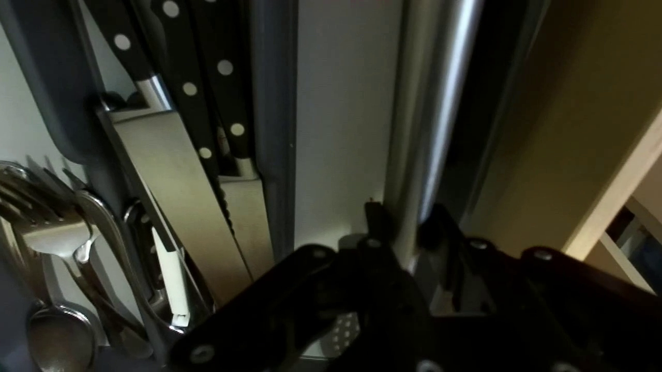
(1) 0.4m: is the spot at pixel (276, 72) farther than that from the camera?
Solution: no
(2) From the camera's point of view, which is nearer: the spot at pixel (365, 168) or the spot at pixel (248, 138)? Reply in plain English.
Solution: That would be the spot at pixel (248, 138).
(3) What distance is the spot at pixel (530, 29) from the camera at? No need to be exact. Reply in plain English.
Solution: The spot at pixel (530, 29) sits about 0.16m away.
